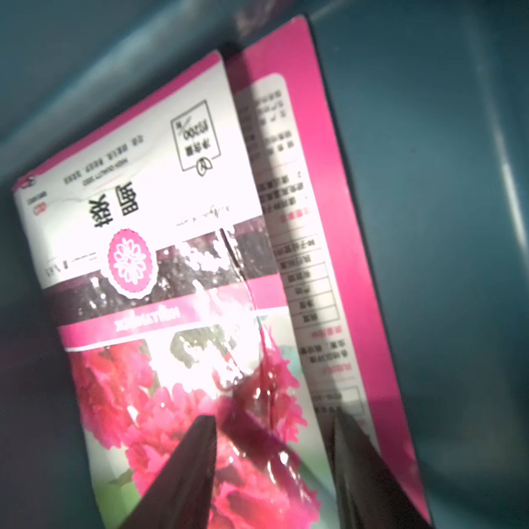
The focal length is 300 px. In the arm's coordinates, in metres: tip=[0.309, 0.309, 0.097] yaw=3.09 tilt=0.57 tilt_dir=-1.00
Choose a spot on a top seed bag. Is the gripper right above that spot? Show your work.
Top seed bag: at (149, 256)
Going straight down, the gripper lands at: (273, 429)
Offset right in the picture ≈ -0.043 m
Offset up in the picture ≈ 0.052 m
Picture right, in the arm's axes = (cos(yaw), sin(yaw)) = (cos(3.09), sin(3.09)) = (-0.999, 0.052)
Picture up, in the arm's axes = (-sin(yaw), cos(yaw)) = (-0.052, -0.999)
Move = offset right × picture right + offset up × picture up = -0.043 × (-0.999, 0.052) + 0.052 × (-0.052, -0.999) = (0.040, -0.054) m
New position = tip + move = (0.309, 0.309) + (0.040, -0.054) = (0.349, 0.255) m
Distance to move = √(0.040² + (-0.054)²) = 0.067 m
Lined up (within 0.02 m)? 0.067 ≥ 0.02, so no
